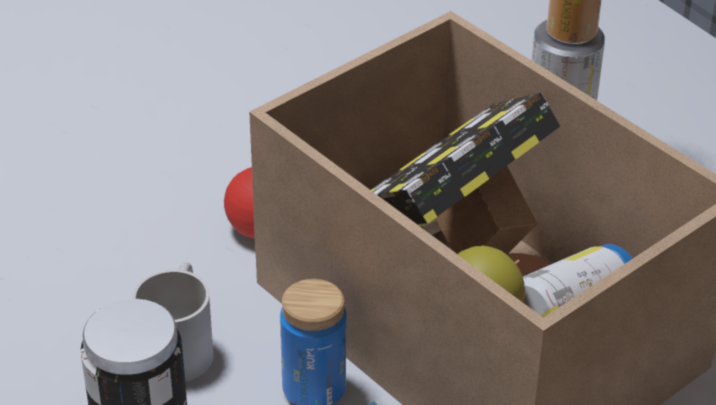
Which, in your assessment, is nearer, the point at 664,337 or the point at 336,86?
the point at 664,337

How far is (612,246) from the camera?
5.036ft

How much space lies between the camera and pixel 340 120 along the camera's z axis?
1.596 m

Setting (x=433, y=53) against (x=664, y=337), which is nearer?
(x=664, y=337)

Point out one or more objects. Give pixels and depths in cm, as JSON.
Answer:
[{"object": "jar", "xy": [313, 342], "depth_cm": 146.0}]

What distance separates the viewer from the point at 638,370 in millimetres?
1460

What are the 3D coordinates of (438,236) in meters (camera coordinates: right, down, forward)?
(0.085, 0.036, 1.708)

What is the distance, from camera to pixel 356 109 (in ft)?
5.263

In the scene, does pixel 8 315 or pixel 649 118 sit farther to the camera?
pixel 649 118

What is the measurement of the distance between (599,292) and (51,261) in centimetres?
62.0

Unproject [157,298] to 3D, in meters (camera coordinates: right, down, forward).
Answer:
(-0.194, 0.093, 1.564)

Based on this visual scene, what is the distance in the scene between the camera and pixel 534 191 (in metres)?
1.649

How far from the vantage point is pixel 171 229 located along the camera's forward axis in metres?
1.718

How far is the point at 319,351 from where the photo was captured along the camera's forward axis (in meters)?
1.468

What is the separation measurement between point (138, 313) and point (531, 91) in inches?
17.54

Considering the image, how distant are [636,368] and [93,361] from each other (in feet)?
1.579

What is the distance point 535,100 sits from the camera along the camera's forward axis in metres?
1.509

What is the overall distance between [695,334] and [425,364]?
25.7cm
